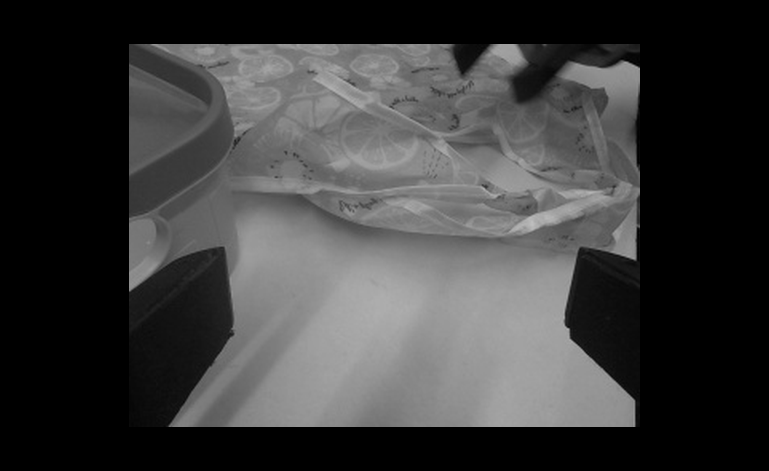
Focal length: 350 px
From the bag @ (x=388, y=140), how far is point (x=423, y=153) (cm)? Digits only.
2.3
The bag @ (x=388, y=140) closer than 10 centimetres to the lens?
No
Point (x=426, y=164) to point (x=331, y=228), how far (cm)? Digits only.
7.1
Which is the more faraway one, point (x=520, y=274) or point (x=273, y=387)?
point (x=520, y=274)
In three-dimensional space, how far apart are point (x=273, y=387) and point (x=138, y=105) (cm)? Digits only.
15.3
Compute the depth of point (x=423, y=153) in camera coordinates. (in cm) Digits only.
21.8
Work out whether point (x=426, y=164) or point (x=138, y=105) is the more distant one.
point (x=426, y=164)
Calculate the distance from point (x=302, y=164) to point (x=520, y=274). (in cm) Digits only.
14.7
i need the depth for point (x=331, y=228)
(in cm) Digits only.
21.3
